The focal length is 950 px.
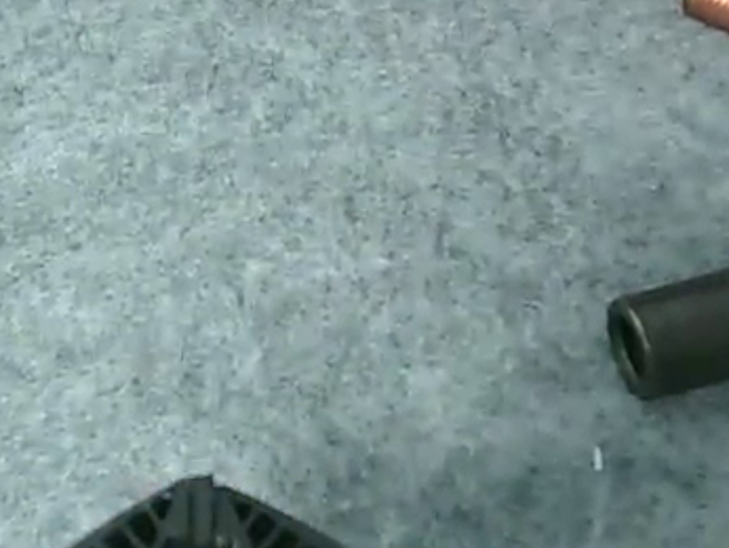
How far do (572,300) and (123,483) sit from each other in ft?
0.289

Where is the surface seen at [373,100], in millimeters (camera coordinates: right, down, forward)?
(2, -36, 204)

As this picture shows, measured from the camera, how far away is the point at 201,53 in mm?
215

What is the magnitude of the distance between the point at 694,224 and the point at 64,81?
0.137m

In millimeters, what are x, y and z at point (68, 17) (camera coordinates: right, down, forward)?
(-70, -60, 224)

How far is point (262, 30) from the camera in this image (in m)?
0.216

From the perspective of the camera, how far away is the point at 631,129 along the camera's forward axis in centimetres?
19.5

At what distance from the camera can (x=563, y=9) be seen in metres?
0.211

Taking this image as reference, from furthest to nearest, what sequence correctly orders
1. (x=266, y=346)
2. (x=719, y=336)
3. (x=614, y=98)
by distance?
1. (x=614, y=98)
2. (x=266, y=346)
3. (x=719, y=336)

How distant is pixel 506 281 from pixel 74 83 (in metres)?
0.107

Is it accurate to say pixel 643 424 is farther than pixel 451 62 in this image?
No

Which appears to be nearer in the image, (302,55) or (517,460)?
(517,460)

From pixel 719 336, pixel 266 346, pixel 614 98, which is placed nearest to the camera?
pixel 719 336

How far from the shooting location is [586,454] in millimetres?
164

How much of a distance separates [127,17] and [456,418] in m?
0.123

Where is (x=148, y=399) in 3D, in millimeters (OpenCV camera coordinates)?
(-40, 23, 174)

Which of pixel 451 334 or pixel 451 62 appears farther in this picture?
pixel 451 62

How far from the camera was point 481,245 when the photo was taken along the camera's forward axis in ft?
0.606

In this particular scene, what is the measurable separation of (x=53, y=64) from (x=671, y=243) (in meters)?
0.139

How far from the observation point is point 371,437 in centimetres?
16.8

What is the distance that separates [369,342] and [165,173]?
59mm

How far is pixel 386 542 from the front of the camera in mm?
159

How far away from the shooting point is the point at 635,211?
185mm
